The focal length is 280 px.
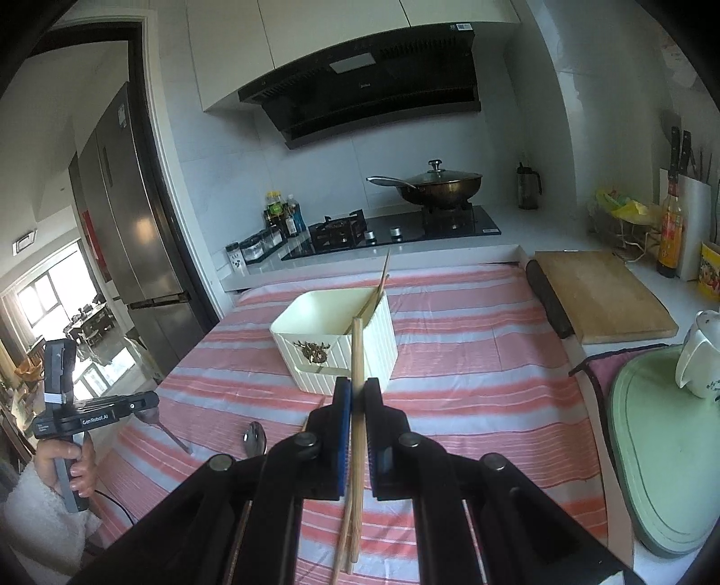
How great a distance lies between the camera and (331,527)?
23.8cm

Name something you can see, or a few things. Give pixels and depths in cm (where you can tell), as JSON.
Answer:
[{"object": "wooden cutting board", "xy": [599, 293]}, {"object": "fridge", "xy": [131, 225], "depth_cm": 91.9}, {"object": "green tray", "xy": [666, 450]}, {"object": "white teapot", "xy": [700, 356]}, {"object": "cream ribbed bin", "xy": [333, 347], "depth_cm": 36.0}, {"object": "hob", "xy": [396, 232], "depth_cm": 85.8}]

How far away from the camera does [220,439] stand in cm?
38.3

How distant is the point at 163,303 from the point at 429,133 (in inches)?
58.00

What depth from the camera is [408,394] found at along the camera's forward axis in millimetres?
390

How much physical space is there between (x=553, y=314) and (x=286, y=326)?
17.81 inches

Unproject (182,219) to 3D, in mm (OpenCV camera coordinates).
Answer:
(-617, -326, 806)

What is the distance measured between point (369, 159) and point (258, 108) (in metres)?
0.671

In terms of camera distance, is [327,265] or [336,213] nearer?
[327,265]

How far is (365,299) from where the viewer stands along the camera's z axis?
44.7cm

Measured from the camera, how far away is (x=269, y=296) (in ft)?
2.745

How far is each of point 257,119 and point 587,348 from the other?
1.595 m

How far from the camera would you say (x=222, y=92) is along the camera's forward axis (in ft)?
2.473

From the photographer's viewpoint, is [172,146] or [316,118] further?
[316,118]

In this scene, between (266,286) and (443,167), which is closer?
(266,286)

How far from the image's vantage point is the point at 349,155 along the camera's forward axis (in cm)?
115.2

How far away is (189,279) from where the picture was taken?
95.4 centimetres

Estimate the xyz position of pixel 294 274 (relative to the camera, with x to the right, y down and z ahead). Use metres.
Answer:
(-0.195, -0.115, 0.862)
